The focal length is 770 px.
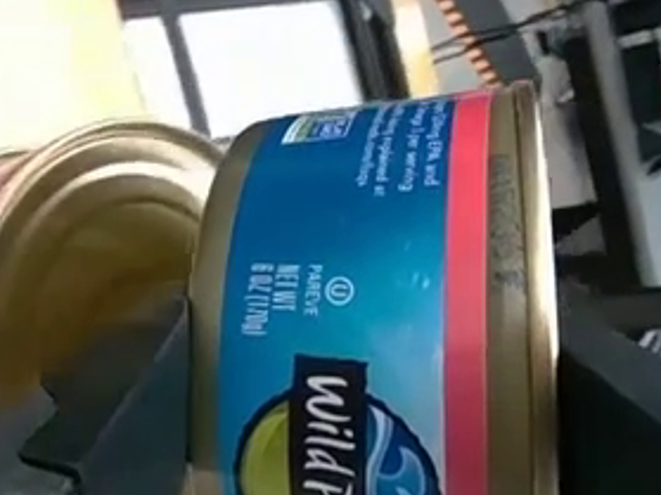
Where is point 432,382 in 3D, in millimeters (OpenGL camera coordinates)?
(11, -14, -84)

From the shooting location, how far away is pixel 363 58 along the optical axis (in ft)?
2.650

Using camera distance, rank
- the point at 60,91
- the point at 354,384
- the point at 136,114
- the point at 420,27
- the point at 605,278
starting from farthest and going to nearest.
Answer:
the point at 605,278 → the point at 420,27 → the point at 136,114 → the point at 60,91 → the point at 354,384

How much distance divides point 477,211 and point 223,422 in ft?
0.127

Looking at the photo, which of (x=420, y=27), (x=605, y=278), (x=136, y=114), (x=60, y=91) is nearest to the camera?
(x=60, y=91)

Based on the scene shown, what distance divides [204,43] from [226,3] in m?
0.050

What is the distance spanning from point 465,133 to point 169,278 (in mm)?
67

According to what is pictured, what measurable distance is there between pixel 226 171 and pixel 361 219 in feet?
0.071

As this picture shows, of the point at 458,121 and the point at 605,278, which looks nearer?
the point at 458,121

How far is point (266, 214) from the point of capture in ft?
0.313

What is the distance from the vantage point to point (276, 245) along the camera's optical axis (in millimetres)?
93

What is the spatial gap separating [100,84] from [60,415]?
0.973ft

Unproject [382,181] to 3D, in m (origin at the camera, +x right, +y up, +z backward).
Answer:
(0.006, 0.008, -0.093)

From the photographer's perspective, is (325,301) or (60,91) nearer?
(325,301)

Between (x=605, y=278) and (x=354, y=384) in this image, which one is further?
(x=605, y=278)

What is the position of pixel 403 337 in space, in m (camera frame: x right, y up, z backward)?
(0.008, -0.010, -0.085)

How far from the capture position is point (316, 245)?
3.59 inches

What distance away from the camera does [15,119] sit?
30.2 centimetres

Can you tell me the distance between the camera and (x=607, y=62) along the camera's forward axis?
3.575 ft

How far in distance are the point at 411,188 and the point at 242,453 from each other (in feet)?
0.122

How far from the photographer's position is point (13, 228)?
12.5 cm

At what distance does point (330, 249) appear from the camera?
91 mm

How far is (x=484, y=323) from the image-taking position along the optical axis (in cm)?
8.4
